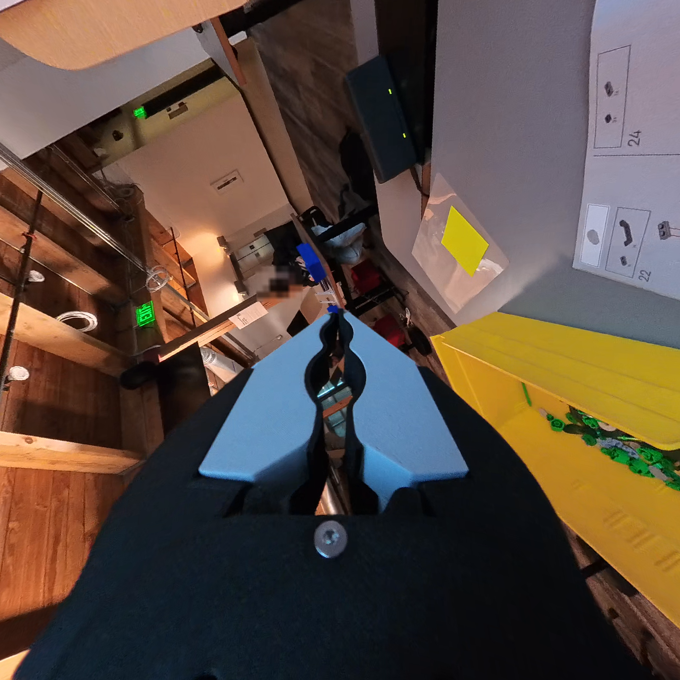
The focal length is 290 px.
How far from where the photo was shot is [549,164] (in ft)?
0.786

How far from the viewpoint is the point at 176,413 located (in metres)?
3.141

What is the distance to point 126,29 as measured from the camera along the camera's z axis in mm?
230

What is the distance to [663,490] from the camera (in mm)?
296

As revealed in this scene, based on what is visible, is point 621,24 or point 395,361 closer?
point 395,361

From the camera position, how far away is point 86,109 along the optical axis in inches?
122.19

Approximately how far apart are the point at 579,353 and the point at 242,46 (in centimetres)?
526.0

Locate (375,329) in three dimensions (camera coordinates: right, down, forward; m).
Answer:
(0.505, -0.152, 4.006)

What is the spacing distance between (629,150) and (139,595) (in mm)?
308

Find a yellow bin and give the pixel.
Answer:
[551,371]

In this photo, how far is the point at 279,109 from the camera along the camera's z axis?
4.042 m

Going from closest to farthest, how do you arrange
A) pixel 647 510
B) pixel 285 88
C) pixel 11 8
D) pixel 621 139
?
pixel 621 139, pixel 11 8, pixel 647 510, pixel 285 88

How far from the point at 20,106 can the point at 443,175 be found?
4738 millimetres

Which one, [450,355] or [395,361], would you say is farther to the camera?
[450,355]

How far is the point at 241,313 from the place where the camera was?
355.8 centimetres

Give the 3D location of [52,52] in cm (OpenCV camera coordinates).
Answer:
(-23.8, -23.8, 23.6)

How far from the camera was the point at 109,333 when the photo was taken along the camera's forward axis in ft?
12.435

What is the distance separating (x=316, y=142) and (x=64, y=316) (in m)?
3.209
